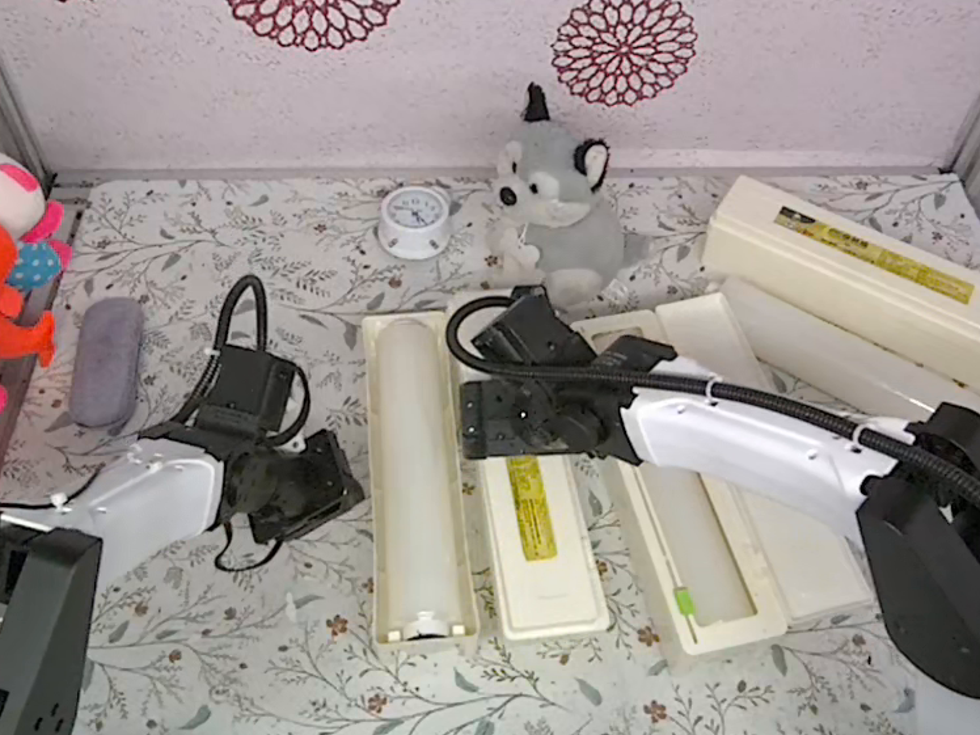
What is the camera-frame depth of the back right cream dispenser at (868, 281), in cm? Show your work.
Edges: (849, 326), (886, 236)
Real span ≈ 10.5 cm
Apparent span = √((886 - 849)² + (326 - 236)²) = 97 px
Focal length ≈ 980 px
Distance = focal length · real span / apparent span = 980 · 10.5 / 97 = 106.1 cm
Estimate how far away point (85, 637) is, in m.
0.490
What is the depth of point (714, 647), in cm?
79.8
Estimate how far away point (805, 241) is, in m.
1.059
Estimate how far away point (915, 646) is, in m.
0.528
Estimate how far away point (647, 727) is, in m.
0.828
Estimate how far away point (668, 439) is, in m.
0.629
